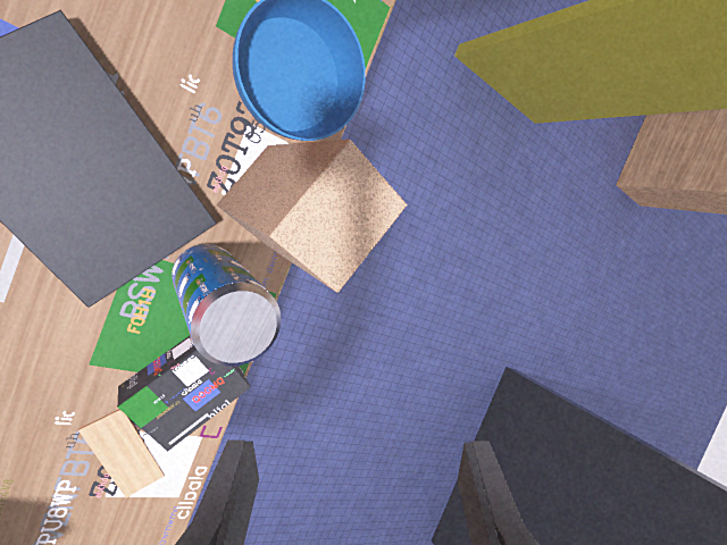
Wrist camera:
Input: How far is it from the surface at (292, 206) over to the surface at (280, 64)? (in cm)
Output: 18.5
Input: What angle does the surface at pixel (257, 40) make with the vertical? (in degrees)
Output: 90
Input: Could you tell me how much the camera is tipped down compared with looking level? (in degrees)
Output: 58
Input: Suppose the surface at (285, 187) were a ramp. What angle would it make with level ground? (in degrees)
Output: 90
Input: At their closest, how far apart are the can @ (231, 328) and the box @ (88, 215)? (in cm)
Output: 0.7
